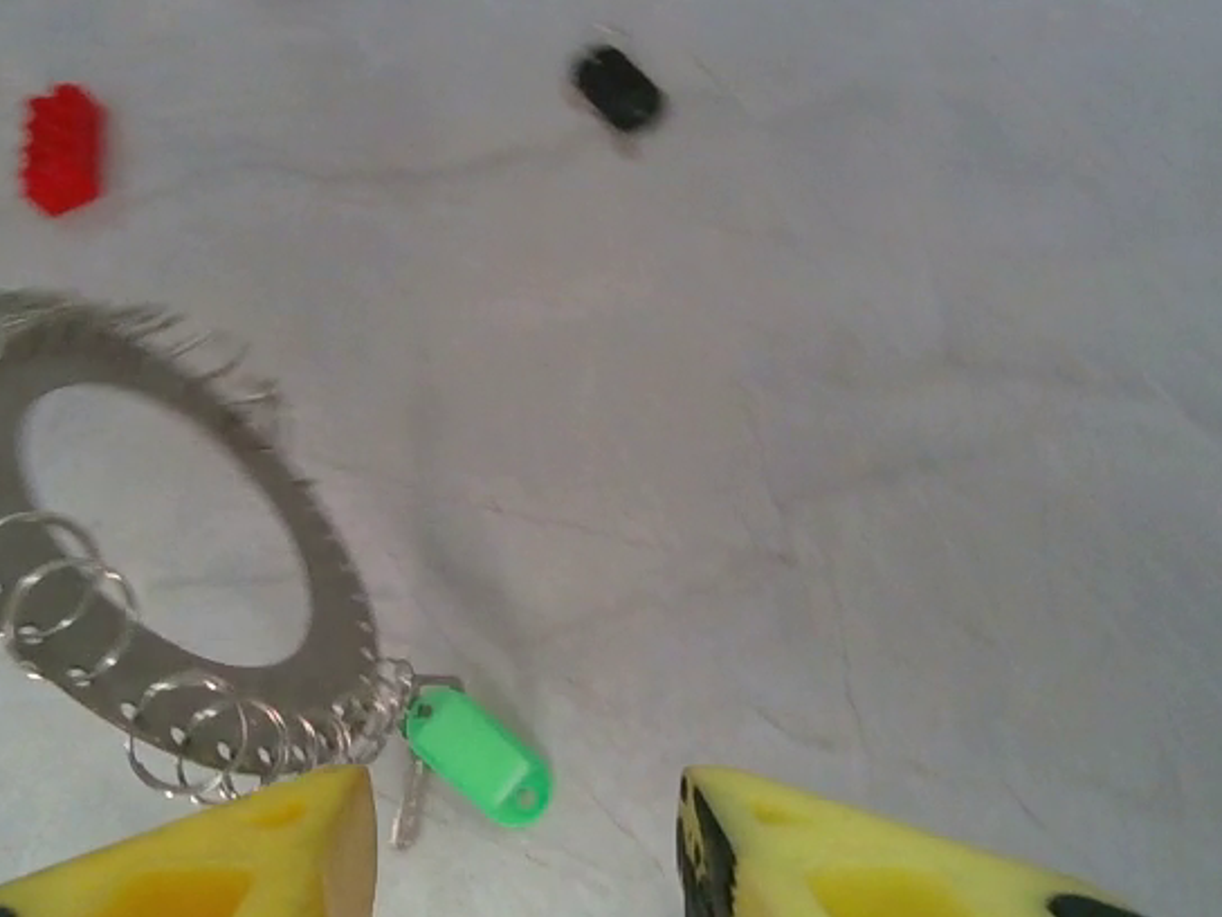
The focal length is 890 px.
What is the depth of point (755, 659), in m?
0.26
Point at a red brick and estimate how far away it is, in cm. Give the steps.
Location: (64, 147)
Edge pixels: (62, 84), (62, 214)
Size in pixels = 214 − 84 = 130 px
Physical size ≈ 6.7 cm
Depth = focal length × physical size ÷ size in pixels = 890 × 6.7 ÷ 130 = 45.9 cm
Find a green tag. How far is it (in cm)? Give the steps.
Location: (477, 758)
Edge pixels: (414, 703), (545, 809)
Size in pixels = √((545 − 414)² + (809 − 703)²) = 169 px
Physical size ≈ 4.9 cm
Depth = focal length × physical size ÷ size in pixels = 890 × 4.9 ÷ 169 = 25.8 cm
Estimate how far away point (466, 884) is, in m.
0.26
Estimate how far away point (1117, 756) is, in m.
0.22
